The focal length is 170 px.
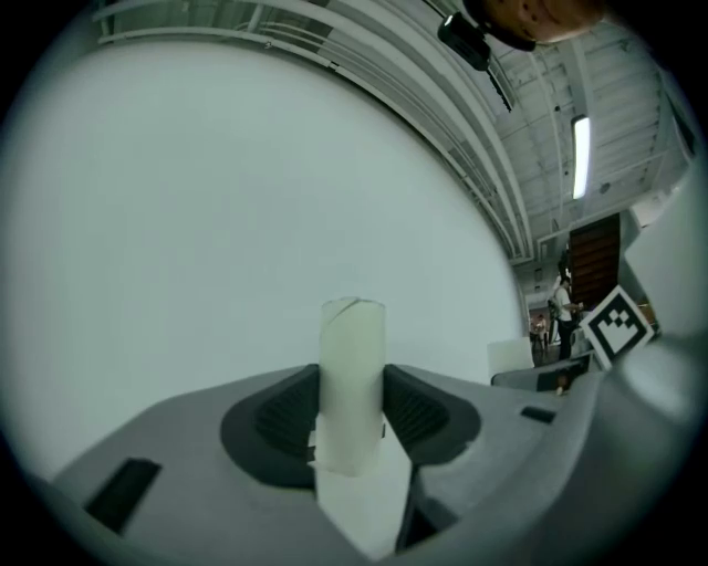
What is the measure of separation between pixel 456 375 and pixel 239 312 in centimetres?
64.7

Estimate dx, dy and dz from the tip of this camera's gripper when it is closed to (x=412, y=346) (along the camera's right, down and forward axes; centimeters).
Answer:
(13.4, 10.1, 27.0)

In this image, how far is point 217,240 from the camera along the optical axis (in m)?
0.207

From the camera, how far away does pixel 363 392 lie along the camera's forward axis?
97 millimetres

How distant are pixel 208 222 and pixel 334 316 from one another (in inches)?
10.23

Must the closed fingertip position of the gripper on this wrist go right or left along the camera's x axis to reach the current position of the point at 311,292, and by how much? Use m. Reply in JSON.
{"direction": "left", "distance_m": 0.079}

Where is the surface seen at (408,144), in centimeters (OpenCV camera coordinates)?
(33.2, -83.8, 80.6)

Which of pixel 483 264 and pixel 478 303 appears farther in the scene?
pixel 483 264

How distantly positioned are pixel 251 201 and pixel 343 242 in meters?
0.190

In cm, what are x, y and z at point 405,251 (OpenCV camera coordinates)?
(14.7, -9.0, 45.6)

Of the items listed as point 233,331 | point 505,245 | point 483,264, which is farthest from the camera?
point 505,245

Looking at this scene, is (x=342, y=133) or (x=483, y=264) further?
(x=483, y=264)

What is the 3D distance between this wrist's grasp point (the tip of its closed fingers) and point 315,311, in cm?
17.5

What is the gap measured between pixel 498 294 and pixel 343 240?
1487 mm

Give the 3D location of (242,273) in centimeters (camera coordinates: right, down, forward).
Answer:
(-16.3, -1.4, 22.0)

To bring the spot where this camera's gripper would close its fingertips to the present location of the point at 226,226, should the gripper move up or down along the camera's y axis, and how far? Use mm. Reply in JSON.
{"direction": "up", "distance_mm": 143}

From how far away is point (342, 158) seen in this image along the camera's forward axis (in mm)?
414

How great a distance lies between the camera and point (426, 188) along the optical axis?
70.9cm

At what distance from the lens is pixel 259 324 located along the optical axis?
21.7 cm

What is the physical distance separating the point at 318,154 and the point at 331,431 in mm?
523

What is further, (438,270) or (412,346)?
(438,270)

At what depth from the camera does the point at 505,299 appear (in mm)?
1340

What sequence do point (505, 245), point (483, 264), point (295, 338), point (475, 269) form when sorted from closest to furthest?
1. point (295, 338)
2. point (475, 269)
3. point (483, 264)
4. point (505, 245)

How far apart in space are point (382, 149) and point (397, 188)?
0.221m

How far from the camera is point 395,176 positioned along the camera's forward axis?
22.05 inches

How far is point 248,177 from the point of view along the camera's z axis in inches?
9.92

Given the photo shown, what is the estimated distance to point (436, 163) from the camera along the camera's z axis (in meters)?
1.033
